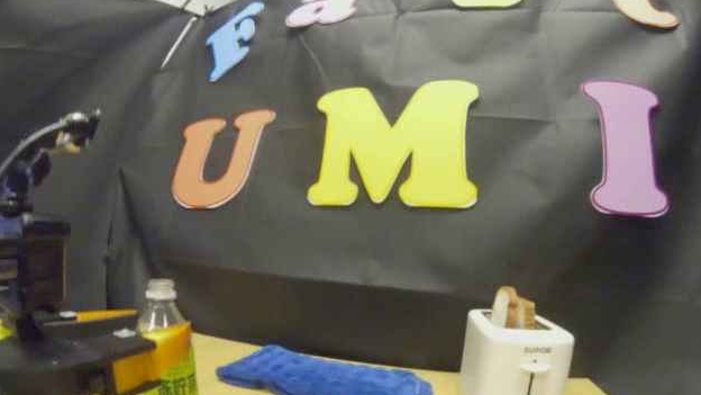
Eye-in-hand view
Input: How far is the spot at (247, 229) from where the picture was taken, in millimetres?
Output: Looks like 786 mm.
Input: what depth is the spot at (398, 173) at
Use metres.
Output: Roughly 0.691 m from the viewpoint.
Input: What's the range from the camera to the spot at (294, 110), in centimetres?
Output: Depth: 85.4 cm.
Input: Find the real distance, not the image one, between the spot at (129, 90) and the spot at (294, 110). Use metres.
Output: Somewhere around 0.765 m.
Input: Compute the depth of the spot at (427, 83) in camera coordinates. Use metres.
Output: It's about 0.734 m away.
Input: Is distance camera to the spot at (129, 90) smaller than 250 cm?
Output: yes
